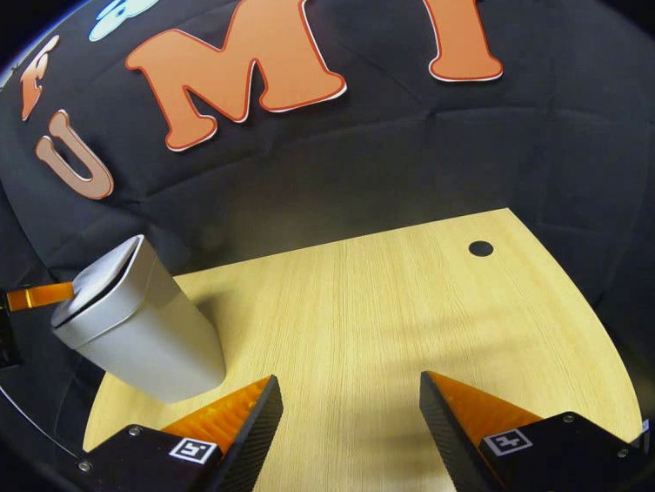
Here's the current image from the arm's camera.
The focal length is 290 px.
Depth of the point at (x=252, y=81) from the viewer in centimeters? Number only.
41.9
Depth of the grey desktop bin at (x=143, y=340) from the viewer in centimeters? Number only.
34.1
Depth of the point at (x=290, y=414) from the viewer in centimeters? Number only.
36.8
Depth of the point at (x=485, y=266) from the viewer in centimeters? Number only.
51.3
